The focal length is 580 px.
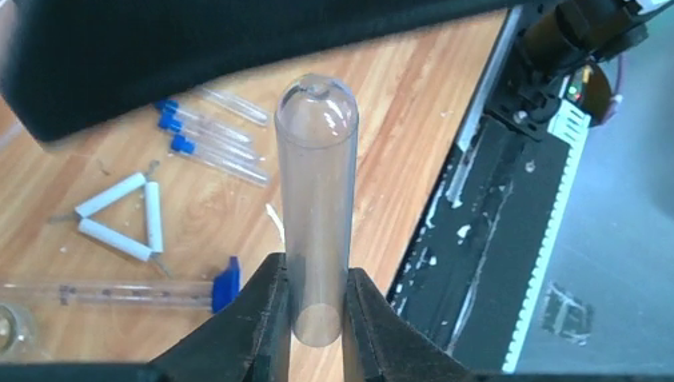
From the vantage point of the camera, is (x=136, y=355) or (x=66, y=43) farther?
(x=136, y=355)

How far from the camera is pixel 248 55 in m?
0.080

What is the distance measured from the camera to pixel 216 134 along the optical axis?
1.541 ft

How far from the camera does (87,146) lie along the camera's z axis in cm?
43.3

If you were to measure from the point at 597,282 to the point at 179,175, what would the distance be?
0.410 m

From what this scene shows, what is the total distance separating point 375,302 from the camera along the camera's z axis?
113 millimetres

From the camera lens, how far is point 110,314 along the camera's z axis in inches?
15.93

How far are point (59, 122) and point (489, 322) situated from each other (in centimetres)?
48.4

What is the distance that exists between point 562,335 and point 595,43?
0.270m

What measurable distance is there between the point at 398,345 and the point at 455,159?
477 mm

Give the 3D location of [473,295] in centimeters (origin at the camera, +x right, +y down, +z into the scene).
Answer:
(12.0, 9.3, 51.3)

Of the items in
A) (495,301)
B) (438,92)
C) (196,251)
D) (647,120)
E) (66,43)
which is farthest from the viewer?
(647,120)

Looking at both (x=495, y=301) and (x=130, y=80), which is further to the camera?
(x=495, y=301)

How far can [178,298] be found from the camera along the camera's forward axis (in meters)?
0.423

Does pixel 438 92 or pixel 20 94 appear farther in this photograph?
pixel 438 92

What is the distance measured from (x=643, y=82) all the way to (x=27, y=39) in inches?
28.97

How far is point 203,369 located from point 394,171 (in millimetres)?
453

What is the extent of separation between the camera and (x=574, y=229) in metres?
0.577

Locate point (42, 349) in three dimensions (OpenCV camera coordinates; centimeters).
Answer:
(-20.2, 10.8, 38.3)

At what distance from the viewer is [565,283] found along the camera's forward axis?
1.815ft

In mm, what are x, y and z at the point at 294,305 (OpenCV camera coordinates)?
(-10, 25, 127)

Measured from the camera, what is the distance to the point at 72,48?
7.1 centimetres

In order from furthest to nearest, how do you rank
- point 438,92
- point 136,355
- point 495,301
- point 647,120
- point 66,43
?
point 647,120, point 438,92, point 495,301, point 136,355, point 66,43
